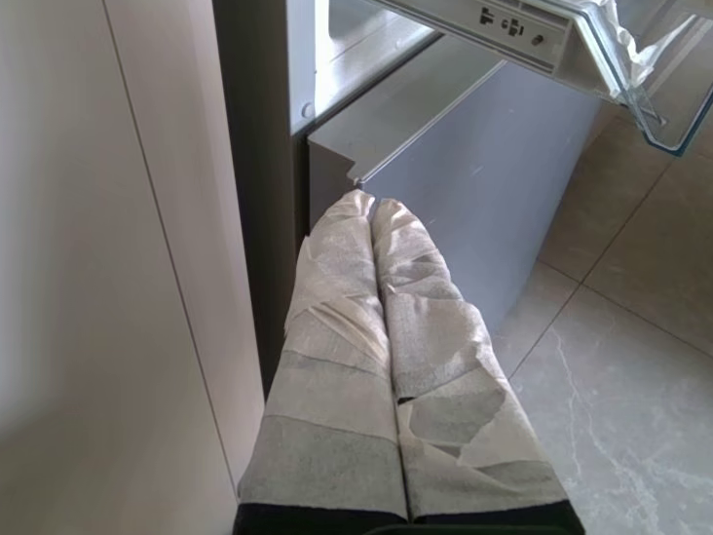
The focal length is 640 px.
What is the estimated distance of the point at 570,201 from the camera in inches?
60.81

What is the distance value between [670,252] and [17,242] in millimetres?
1465

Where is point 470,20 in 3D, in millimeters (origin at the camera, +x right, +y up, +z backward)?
(69, 149, -384)

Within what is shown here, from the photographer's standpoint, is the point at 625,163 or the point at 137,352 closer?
the point at 137,352

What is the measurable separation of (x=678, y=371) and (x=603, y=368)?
0.149 meters

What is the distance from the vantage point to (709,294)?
4.634ft

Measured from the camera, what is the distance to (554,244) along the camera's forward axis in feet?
4.806

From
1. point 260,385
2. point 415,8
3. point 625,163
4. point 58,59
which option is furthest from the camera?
point 625,163

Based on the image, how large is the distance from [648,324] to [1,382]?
1299 millimetres

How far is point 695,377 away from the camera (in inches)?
50.88

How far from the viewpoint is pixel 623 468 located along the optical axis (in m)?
1.179

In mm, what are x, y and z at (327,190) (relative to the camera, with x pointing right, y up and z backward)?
(-21, 55, -450)

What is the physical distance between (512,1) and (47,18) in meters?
0.243

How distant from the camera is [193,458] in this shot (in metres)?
0.605

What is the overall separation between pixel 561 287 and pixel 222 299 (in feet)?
3.437

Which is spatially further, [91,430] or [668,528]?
[668,528]

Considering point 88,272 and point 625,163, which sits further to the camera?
point 625,163

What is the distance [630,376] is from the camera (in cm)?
128.6

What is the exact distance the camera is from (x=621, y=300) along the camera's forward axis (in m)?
1.390

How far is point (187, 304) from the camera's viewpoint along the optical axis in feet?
1.526

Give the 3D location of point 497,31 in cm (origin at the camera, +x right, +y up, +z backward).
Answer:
(8.3, 14.0, -37.6)

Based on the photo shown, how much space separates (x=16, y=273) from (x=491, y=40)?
29.9 cm

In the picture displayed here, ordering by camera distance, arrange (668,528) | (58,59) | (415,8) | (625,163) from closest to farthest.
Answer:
1. (58,59)
2. (415,8)
3. (668,528)
4. (625,163)
